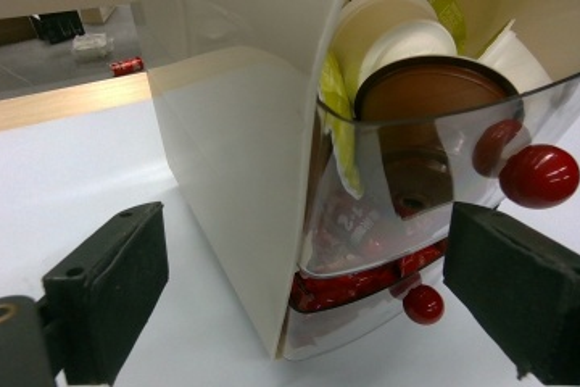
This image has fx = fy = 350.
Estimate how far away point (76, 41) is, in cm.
171.3
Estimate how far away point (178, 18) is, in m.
0.12
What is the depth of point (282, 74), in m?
0.07
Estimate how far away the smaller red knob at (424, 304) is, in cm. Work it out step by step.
Real size ≈ 1.7 cm
Edge pixels: (410, 319), (438, 291)
Size in the image = √((438 - 410)² + (319 - 291)²) = 40 px
Depth = focal length · real size / size in the image = 350 · 1.7 / 40 = 14.9 cm
